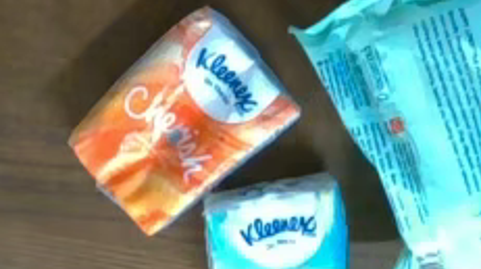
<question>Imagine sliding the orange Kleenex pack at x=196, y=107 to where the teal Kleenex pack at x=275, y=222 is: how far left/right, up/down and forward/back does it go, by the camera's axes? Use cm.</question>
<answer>right by 2.9 / down by 4.2 / forward by 0.0</answer>
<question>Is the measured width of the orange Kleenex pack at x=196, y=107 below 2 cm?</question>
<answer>No.</answer>
